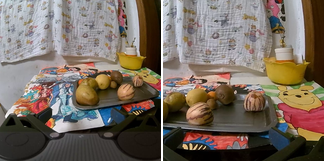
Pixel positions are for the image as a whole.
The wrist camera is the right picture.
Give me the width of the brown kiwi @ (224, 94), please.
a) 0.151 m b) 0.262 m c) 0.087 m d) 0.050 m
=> d
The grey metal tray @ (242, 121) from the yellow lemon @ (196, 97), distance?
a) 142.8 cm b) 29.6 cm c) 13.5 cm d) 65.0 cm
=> c
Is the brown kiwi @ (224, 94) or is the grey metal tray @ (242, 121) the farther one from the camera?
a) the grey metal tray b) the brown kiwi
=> b
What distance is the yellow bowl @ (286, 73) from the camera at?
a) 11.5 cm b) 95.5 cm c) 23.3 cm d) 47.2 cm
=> d
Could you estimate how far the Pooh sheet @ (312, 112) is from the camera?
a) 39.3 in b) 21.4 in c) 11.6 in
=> c
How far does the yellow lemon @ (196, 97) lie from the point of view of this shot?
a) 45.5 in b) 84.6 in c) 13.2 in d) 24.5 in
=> c
